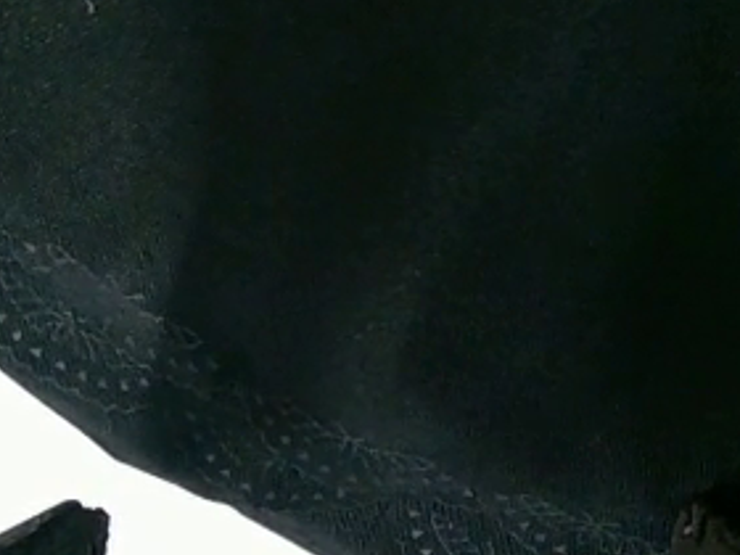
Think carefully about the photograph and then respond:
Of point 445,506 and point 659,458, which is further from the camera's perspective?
point 445,506

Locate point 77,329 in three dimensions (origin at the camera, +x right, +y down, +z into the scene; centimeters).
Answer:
(-4.3, 0.8, 15.7)

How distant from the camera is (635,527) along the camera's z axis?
0.14m

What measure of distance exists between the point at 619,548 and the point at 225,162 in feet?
0.25

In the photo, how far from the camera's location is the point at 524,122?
11.1 centimetres

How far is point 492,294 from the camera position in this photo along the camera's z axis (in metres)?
0.12

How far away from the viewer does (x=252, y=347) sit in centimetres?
14.7

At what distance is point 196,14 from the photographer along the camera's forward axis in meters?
0.12

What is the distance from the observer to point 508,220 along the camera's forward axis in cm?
11.9

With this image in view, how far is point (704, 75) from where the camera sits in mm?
101

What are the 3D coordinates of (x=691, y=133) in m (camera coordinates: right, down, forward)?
(0.032, -0.014, 0.105)

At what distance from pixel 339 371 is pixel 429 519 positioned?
29 millimetres

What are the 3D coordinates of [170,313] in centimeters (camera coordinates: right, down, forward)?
(-2.8, 0.5, 15.0)

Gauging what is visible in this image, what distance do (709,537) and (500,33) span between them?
0.221ft

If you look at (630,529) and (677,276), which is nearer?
(677,276)

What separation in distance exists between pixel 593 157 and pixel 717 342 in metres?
0.03

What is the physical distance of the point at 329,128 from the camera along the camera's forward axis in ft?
0.40

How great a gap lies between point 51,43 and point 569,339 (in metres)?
0.07

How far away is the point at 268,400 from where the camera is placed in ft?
0.50

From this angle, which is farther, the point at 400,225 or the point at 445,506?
the point at 445,506
